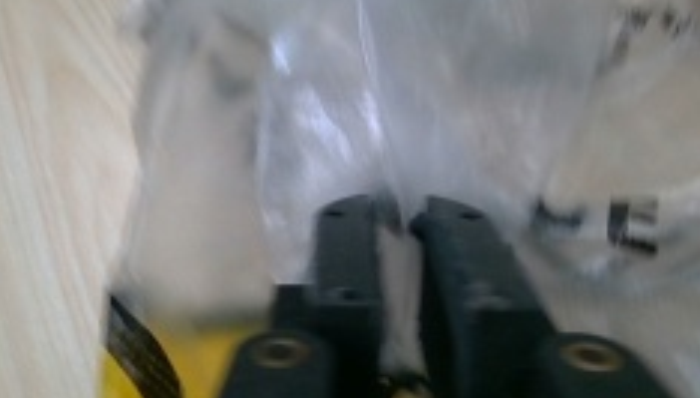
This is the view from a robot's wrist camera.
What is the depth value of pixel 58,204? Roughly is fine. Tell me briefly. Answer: That's 16 centimetres.
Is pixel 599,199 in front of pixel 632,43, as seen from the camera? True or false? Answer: true
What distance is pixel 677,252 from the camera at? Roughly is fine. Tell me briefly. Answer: Close to 11 centimetres.
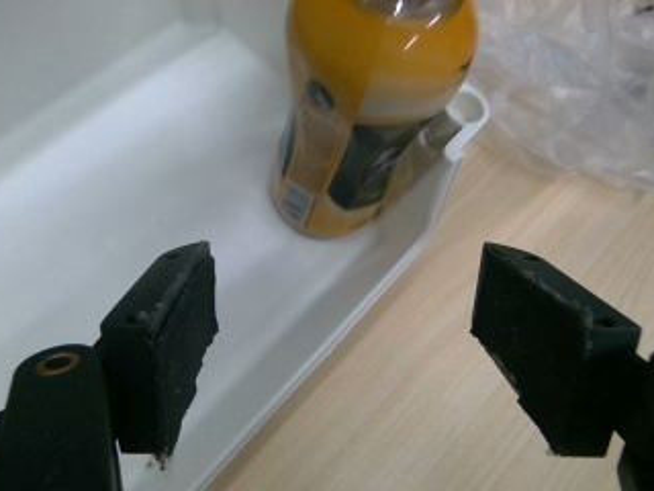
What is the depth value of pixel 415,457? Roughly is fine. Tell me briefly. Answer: That's 22 centimetres.
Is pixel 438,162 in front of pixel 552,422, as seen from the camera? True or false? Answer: false
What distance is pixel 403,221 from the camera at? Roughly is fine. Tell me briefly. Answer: Close to 22 centimetres.
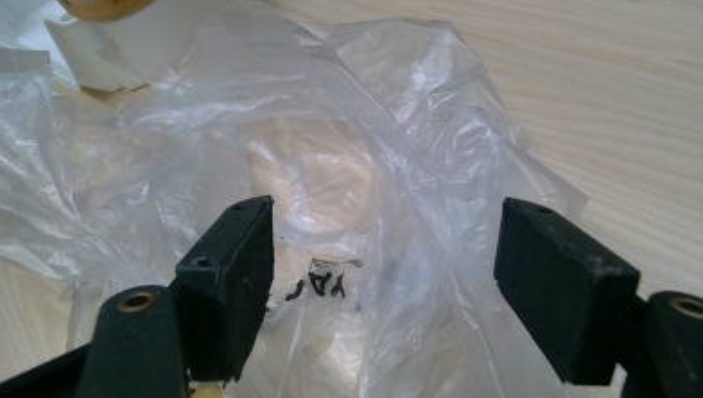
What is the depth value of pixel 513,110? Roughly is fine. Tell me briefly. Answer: That's 25 centimetres.
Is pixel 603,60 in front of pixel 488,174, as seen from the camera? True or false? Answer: false
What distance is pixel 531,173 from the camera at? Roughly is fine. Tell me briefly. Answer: Close to 14 centimetres.
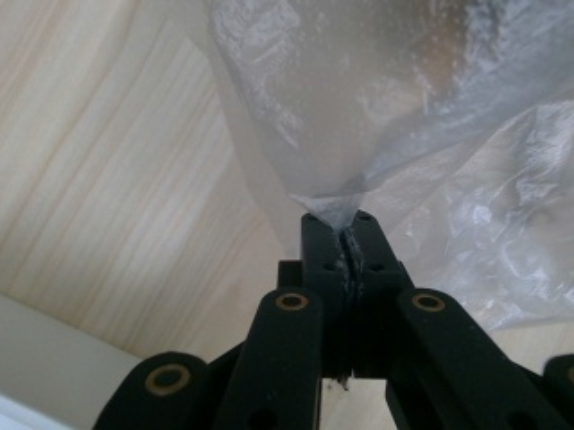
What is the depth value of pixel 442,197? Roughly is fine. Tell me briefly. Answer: That's 18 centimetres.
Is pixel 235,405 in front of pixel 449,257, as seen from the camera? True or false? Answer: true
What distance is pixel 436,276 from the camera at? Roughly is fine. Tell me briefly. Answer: Close to 18 centimetres.
